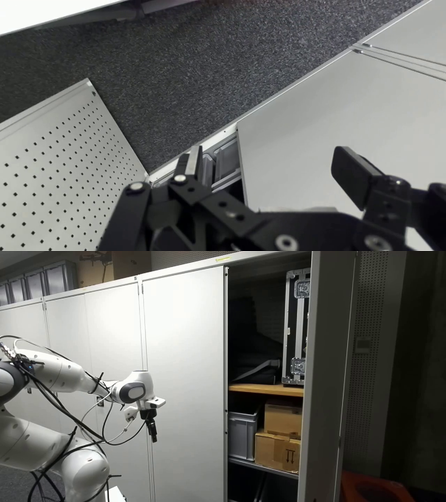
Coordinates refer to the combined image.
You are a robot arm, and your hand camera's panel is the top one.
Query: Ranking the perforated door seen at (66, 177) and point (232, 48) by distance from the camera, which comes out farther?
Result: Point (232, 48) is the farther one.
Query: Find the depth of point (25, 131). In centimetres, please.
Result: Maybe 76.8 centimetres.
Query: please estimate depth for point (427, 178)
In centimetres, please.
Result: Estimated at 46.5 centimetres.
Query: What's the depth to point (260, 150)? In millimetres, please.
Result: 906 millimetres or so.
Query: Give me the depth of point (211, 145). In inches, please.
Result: About 52.5 inches.
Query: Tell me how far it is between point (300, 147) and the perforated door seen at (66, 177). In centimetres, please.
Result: Somewhere around 82.2 centimetres.
